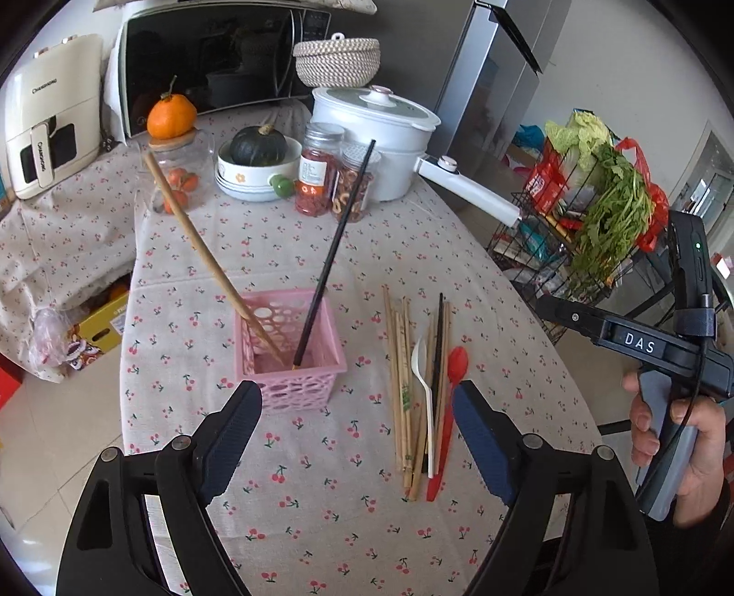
What's the straight distance from point (504,162) over to point (256,281)?
(1) 2.774 metres
(2) 1.433 metres
(1) 2.774 metres
From the camera's point of view, is point (256,281) or point (504,162) farther away?
(1) point (504,162)
(2) point (256,281)
(1) point (504,162)
Estimate depth: point (285,271).
(1) 0.584 metres
(2) 0.939 metres
(3) 0.363 metres
(3) 0.363 metres
How much farther than point (392,502) is point (306,261) from the camera?
(1) 0.097 metres
(2) 0.160 metres
(2) 0.160 metres
What's the camera's distance to point (537,371)?
(1) 0.351 metres
(2) 0.738 metres
(1) 0.351 metres
